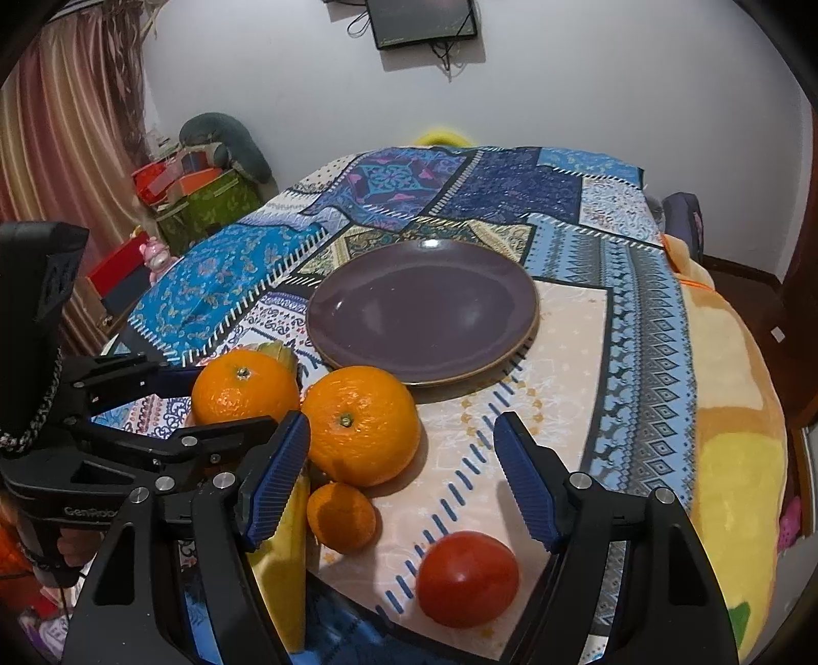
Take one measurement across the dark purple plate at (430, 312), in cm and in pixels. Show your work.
Actual span ~ 18.9 cm
Opposite edges: (307, 312), (538, 312)
Span in pixels = 538 - 307 = 231 px
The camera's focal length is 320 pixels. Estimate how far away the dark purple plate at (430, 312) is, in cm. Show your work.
Depth = focal length * actual span / span in pixels = 320 * 18.9 / 231 = 26.2 cm
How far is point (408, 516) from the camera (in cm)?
15.5
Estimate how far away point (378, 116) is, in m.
1.11
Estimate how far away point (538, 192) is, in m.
0.40
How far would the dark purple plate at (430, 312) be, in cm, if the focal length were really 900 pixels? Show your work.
Depth = focal length * actual span / span in pixels = 900 * 18.9 / 231 = 73.6 cm
